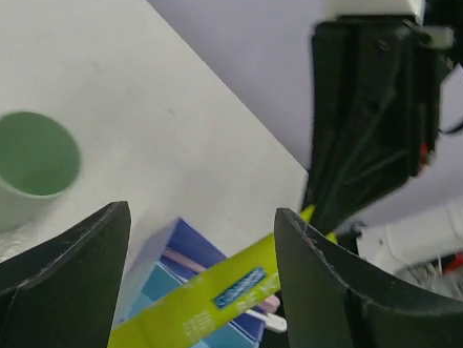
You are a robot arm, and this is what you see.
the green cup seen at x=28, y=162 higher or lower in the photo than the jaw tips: Higher
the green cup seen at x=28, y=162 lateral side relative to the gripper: Left
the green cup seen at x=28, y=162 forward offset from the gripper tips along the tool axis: 19cm
